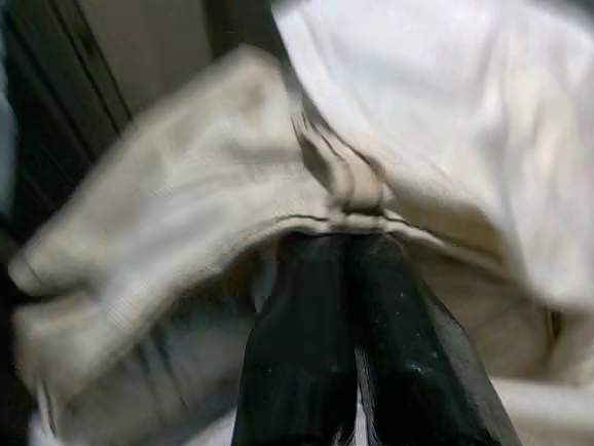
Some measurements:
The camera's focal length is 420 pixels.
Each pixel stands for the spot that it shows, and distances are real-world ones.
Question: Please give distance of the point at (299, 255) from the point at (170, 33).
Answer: About 93.2 centimeters.

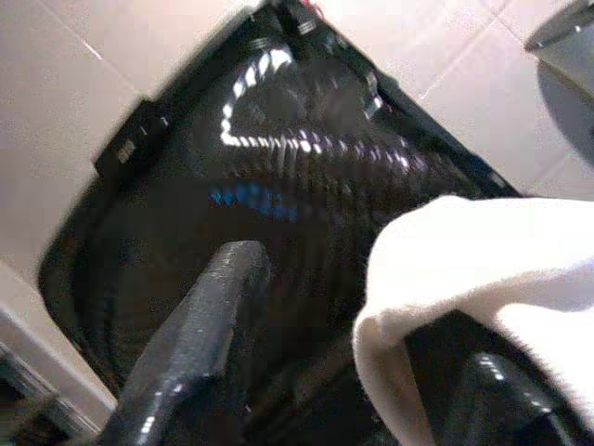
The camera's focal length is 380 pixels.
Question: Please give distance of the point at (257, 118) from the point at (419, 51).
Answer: About 49.5 centimeters.

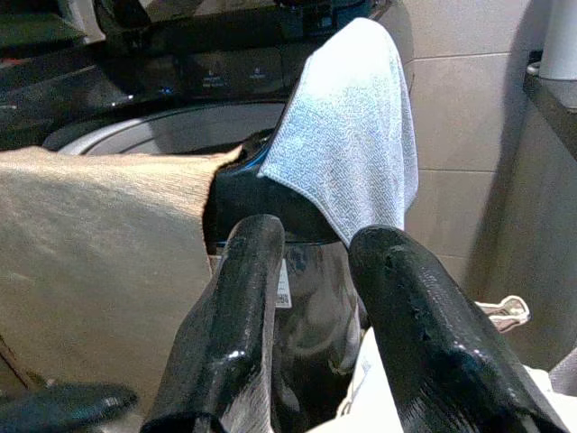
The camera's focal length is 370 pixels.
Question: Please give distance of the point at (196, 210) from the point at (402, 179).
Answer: About 19.5 centimeters.

